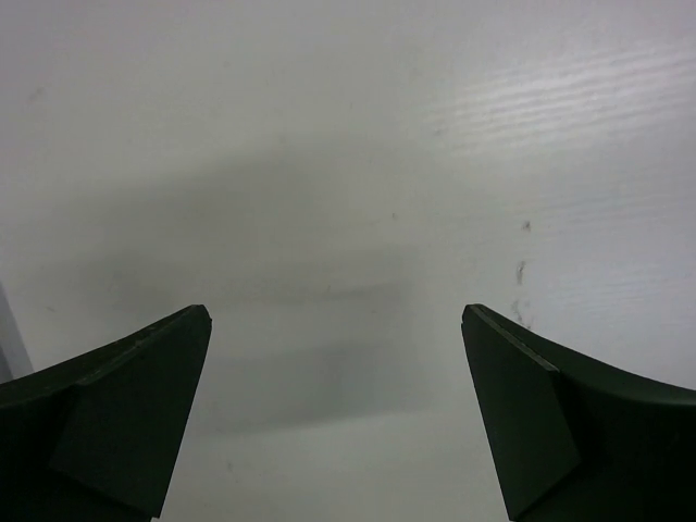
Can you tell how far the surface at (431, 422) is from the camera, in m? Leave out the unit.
0.220

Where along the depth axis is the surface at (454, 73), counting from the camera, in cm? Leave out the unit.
17.9

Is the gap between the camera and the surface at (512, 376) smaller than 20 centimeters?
Yes

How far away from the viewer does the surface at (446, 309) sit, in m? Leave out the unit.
0.205

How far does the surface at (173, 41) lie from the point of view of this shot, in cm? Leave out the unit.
18.4

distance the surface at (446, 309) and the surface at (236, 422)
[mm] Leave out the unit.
127

